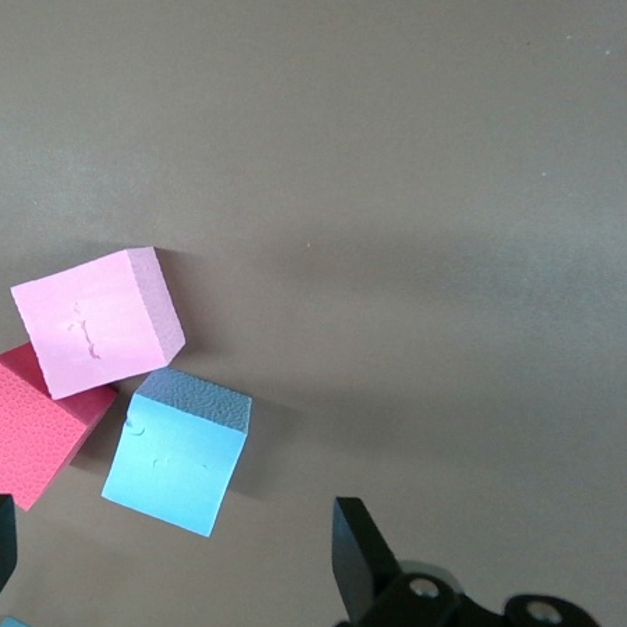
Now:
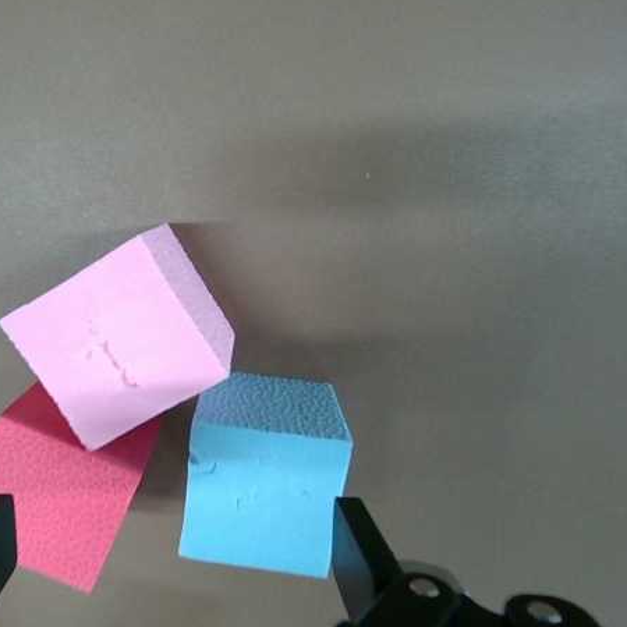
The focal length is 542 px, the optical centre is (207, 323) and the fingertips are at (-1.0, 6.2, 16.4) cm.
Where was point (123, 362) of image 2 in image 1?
[93, 338]
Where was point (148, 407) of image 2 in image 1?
[104, 375]
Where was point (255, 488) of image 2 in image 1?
[169, 454]
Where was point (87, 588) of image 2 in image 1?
[25, 507]
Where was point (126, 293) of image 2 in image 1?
[107, 288]
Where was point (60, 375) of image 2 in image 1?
[46, 338]
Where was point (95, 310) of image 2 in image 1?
[82, 295]
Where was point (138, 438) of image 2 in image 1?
[92, 401]
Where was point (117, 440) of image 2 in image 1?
[76, 396]
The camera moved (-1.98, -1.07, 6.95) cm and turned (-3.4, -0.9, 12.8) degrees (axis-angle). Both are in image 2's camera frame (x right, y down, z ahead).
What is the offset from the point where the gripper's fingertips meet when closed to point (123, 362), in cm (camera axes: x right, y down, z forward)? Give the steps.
Same point in image 1: (93, 338)
Lens distortion: small
Corrected for the turn = (93, 338) rotated by (3.4, 0.9, -12.8) degrees = (104, 330)
Disparity in y = 330 - 362 = -32 px
Pixels from centre = 330 - 323 = 7 px
Depth = (focal length · move down - pixels from centre · move ahead) / disparity = (542 · (-1.07) - 7 · 6.95) / (-32) = (-579.94 - 48.65) / (-32) = -628.59 / (-32) = 19.6 cm
Right of the camera = (x - centre x) · depth / focal length = (123 - 207) · 19.6 / 542 = -3.0 cm
Down from the camera = (y - centre y) · depth / focal length = (362 - 323) · 19.6 / 542 = 1.4 cm
Offset = (right, down, depth) - fingertips = (-3.0, 1.4, 19.6) - (-1.0, 6.2, 16.4) = (-2.0, -4.8, 3.2) cm
If I closed now, would that point be between the fingertips? no
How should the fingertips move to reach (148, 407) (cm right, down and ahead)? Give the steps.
Same point in image 1: (104, 375)
Lens distortion: small
Corrected for the turn = (104, 375) rotated by (3.4, 0.9, -12.8) degrees = (124, 363)
Disparity in y = 363 - 407 = -44 px
Pixels from centre = 363 - 323 = 40 px
Depth = (focal length · move down - pixels from centre · move ahead) / disparity = (542 · (-1.07) - 40 · 6.95) / (-44) = (-579.94 - 278) / (-44) = -857.94 / (-44) = 19.5 cm
Right of the camera = (x - centre x) · depth / focal length = (148 - 207) · 19.5 / 542 = -2.1 cm
Down from the camera = (y - centre y) · depth / focal length = (407 - 323) · 19.5 / 542 = 3.0 cm
Offset = (right, down, depth) - fingertips = (-2.1, 3.0, 19.5) - (-1.0, 6.2, 16.4) = (-1.1, -3.2, 3.1) cm
If I closed now, would that point be between the fingertips? no
